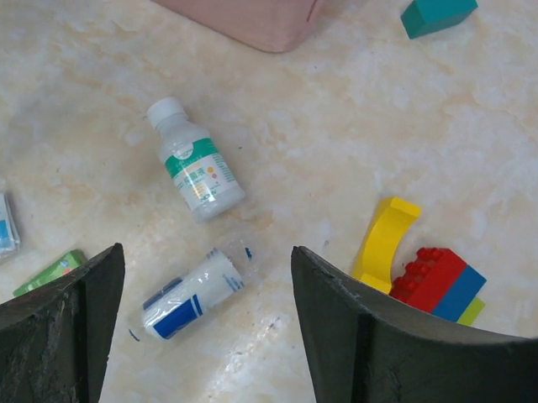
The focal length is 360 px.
| the yellow block at [396, 214] side relative to gripper (left/right) | right |
| the teal block at [433, 18] approach depth from fingertips | 24.0 centimeters |
| the yellow block at [396, 214] observed depth | 29.4 centimeters |
| the teal block at [433, 18] horizontal side vs hand | right |
| sideways offset of the white bottle at [191, 157] from fingertips | 1.5 centimeters to the left |
| jaw tips to the red block at [420, 287] forward along the tool axis | 4.8 centimeters |
